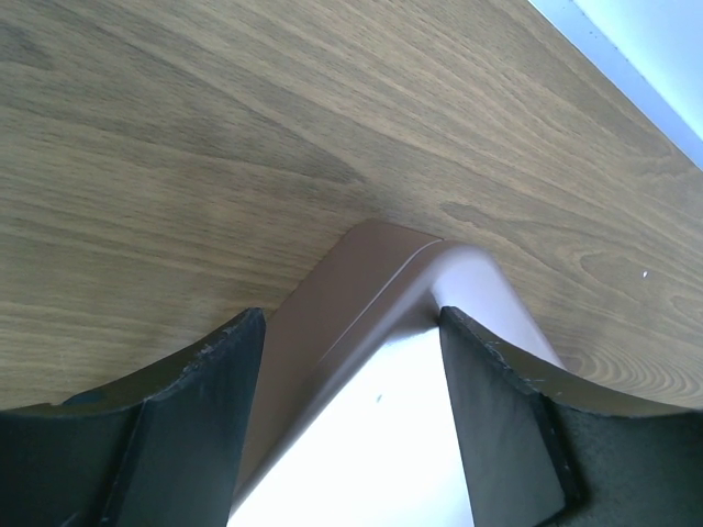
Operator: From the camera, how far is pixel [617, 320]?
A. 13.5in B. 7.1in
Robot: A. 13.5in
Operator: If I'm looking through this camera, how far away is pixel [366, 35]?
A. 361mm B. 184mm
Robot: B. 184mm
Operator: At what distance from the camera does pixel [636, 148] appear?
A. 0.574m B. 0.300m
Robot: B. 0.300m
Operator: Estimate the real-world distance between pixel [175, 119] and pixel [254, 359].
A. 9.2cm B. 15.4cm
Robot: A. 9.2cm
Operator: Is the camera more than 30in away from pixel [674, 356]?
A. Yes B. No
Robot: B. No
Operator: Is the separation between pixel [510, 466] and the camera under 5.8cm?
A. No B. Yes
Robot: A. No
